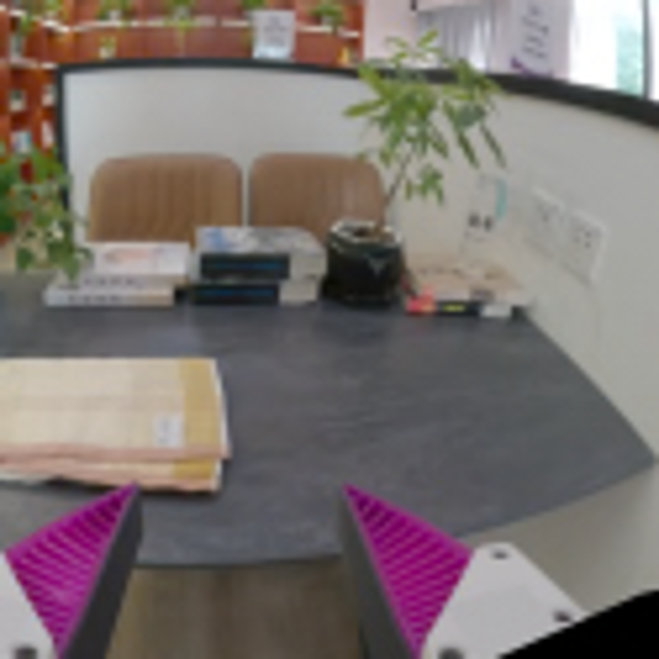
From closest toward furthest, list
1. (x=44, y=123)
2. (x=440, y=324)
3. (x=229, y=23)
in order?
1. (x=440, y=324)
2. (x=44, y=123)
3. (x=229, y=23)

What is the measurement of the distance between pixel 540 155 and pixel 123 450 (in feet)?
2.700

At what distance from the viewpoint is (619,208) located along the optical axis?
59.2 cm

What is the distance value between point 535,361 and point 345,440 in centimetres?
38.4

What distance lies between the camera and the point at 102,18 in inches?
140.28

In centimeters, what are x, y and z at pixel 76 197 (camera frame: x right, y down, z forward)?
(-96.3, -51.6, 154.3)

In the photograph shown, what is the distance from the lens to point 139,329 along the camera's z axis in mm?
625

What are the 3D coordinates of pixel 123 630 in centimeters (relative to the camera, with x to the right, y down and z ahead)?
(-44.8, 74.2, 85.6)

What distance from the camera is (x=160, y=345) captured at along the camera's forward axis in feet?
1.966

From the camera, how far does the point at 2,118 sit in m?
2.426

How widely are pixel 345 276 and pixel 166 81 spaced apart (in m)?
1.237

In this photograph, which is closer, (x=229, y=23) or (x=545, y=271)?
(x=545, y=271)

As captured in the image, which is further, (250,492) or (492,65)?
(492,65)

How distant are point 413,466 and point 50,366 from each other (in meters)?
0.440

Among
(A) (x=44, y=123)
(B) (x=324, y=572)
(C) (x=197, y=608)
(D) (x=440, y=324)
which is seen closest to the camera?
(D) (x=440, y=324)

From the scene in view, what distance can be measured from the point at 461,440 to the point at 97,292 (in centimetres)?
57.0

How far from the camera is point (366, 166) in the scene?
1349 millimetres

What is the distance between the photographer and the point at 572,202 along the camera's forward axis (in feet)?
2.292

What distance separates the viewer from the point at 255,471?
1.433 feet

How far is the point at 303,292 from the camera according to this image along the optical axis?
760 millimetres

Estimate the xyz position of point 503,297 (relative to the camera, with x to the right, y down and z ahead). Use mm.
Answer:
(322, -54, 802)

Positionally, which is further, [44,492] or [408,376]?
[408,376]

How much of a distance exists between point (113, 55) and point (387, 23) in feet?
9.778
